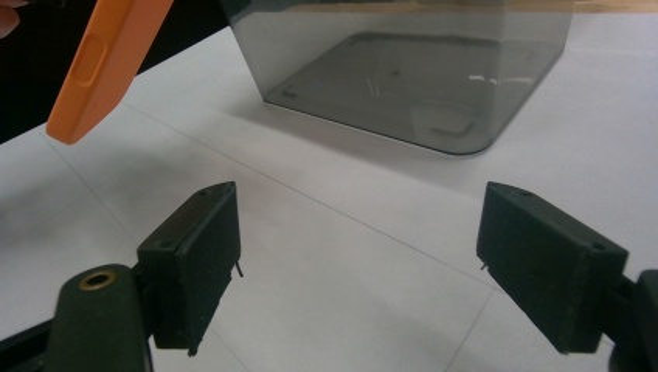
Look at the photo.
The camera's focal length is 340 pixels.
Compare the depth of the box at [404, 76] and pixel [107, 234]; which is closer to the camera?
the box at [404, 76]
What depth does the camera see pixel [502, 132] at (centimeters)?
21.7 centimeters
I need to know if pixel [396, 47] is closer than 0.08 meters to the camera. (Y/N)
N
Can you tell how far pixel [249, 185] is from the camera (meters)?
0.245 meters
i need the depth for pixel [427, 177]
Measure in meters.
0.205 meters
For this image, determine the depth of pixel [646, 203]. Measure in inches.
6.2 inches
